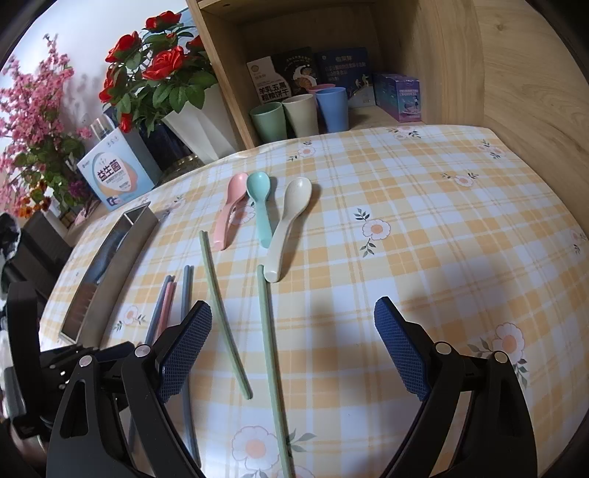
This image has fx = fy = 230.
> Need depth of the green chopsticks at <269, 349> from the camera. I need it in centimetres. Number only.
16.7
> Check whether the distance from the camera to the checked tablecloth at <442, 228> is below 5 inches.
No
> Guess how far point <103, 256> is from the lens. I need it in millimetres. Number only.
311
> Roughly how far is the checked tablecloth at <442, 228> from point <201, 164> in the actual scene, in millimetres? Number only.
603
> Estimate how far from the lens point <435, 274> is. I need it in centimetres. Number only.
17.1
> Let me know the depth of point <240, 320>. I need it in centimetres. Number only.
19.7
